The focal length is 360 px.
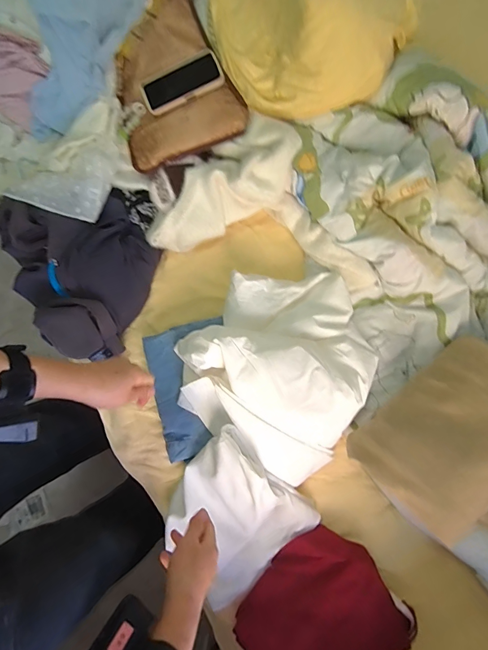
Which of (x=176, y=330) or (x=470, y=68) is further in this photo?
(x=470, y=68)

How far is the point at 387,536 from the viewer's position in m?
0.651

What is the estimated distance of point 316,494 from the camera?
2.220 ft

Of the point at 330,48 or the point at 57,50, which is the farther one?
the point at 57,50

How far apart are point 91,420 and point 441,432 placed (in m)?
0.758

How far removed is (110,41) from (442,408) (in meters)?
0.984

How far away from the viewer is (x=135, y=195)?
2.552ft

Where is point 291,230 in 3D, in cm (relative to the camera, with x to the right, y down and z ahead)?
(10.3, -20.7, 77.6)

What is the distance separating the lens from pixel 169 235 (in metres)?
0.767

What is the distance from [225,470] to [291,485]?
0.434ft

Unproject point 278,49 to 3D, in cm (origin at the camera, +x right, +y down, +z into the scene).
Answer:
(7.3, -58.4, 75.4)

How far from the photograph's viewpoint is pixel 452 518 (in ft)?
1.694

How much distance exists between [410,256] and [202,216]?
1.364ft

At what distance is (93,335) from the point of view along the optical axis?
695mm

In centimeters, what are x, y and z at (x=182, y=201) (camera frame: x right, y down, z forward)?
(-12.8, -25.5, 73.8)

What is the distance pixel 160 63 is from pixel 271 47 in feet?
0.806

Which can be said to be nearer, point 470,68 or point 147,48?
point 147,48

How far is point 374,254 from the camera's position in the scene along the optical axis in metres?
0.681

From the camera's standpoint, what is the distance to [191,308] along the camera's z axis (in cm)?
76.8

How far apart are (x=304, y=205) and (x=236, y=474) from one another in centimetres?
53.4

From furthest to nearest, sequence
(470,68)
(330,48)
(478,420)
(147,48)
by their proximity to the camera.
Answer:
(470,68), (147,48), (330,48), (478,420)

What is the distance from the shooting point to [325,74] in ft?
2.304

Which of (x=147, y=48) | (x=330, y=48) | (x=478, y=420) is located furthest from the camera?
(x=147, y=48)
